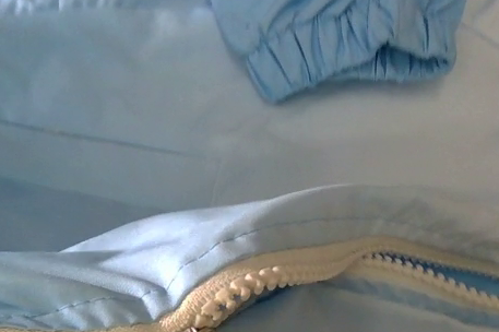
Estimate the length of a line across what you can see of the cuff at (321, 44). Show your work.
True span ≈ 10.0 cm
Endpoints: (246, 55), (457, 25)
Apparent span = sqrt((457 - 246)^2 + (55 - 25)^2) = 213 px
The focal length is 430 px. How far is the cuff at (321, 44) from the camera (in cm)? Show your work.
Depth = focal length * true span / apparent span = 430 * 10.0 / 213 = 20.2 cm
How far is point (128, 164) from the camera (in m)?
0.222
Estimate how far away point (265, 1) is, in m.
0.203
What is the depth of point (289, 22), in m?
0.201
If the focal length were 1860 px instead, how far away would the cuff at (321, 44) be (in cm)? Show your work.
Depth = focal length * true span / apparent span = 1860 * 10.0 / 213 = 87.3 cm
